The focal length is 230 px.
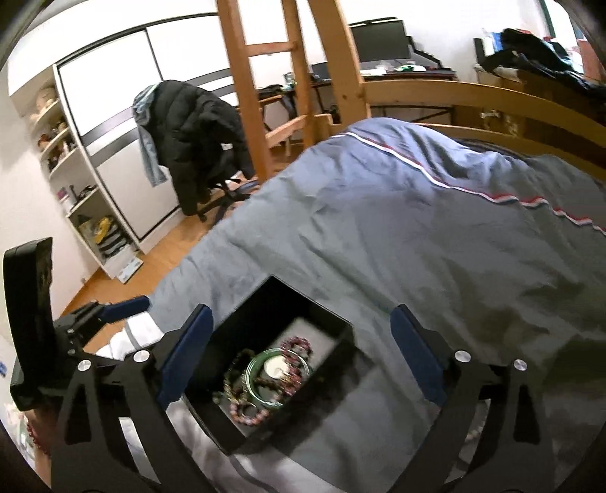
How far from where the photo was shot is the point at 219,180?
137.0 centimetres

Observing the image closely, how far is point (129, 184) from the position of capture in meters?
1.48

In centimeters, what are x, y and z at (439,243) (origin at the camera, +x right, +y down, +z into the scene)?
(19.2, -0.3, 29.2)

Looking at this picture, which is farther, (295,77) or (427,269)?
(295,77)

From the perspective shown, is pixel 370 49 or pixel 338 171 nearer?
pixel 338 171

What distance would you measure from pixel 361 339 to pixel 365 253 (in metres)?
0.11

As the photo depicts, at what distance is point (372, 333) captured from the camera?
24.3cm

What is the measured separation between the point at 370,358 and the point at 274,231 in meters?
0.23

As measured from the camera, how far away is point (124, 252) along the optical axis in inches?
64.32

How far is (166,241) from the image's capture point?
5.669 feet

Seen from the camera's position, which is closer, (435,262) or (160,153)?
(435,262)

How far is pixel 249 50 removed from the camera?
416 mm

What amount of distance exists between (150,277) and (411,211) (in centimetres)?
167.8

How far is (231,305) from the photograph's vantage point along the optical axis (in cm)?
31.9

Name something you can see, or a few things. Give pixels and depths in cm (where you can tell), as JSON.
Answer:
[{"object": "bangle", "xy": [250, 373]}, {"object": "box", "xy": [265, 295], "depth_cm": 27.0}]

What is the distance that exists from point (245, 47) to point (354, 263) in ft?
1.76

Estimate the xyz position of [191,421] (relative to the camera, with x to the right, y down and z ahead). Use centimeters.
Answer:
(-13.4, 21.0, 19.7)

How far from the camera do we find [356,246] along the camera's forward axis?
1.012ft
